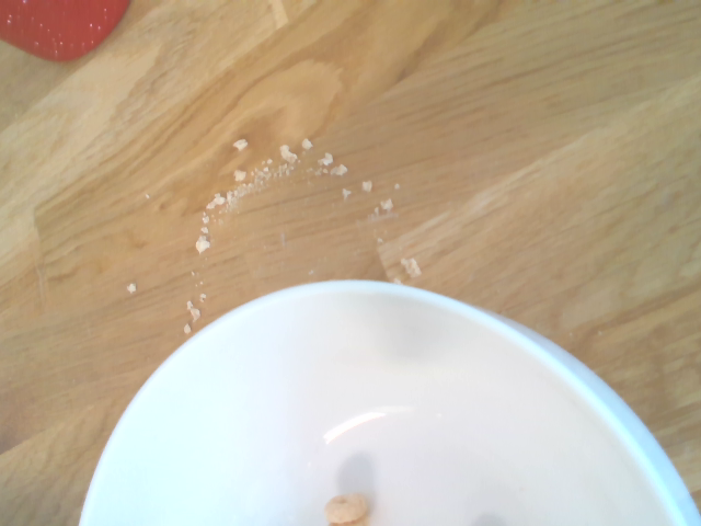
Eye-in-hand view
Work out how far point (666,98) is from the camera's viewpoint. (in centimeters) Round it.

Depth: 19 centimeters.

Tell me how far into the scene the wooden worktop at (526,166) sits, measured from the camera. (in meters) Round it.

Looks like 0.21 meters.

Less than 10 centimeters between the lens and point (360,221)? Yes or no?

No

